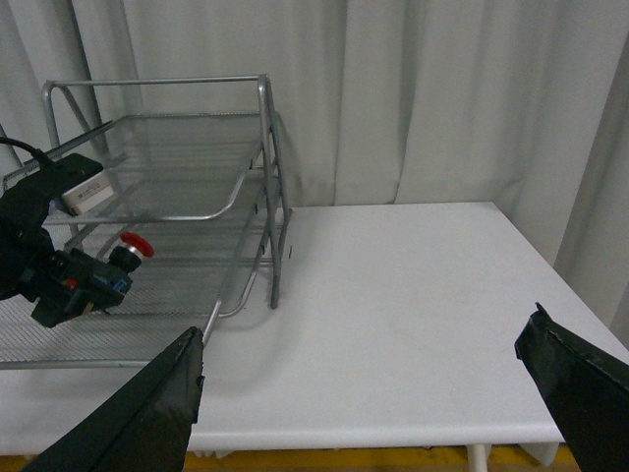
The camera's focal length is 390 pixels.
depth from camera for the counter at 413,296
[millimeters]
Somewhere near 525 millimeters.
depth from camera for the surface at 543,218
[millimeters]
Somewhere near 695 millimeters.
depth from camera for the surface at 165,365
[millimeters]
Somewhere near 84 millimeters.
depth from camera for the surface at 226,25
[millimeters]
Somewhere near 579 millimeters.
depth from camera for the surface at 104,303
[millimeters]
Somewhere near 330 millimeters.
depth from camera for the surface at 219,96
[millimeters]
Somewhere near 636 millimeters.
